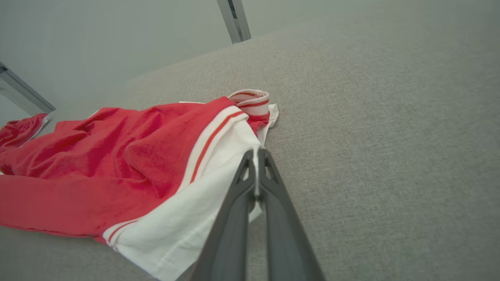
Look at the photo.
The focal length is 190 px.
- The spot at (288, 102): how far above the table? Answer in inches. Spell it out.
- Zero inches
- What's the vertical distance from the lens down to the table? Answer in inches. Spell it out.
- Six inches
